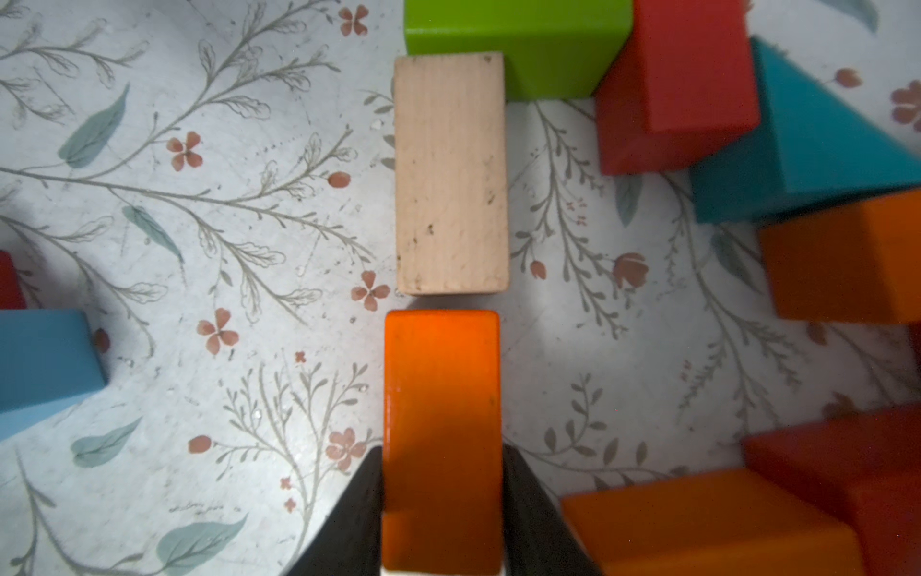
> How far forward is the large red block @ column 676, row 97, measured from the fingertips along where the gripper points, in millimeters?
About 33 millimeters along the axis.
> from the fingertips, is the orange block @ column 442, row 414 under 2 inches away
yes
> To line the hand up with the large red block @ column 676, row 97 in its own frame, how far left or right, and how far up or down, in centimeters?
Move the gripper 5.9 centimeters right and 9.1 centimeters up.
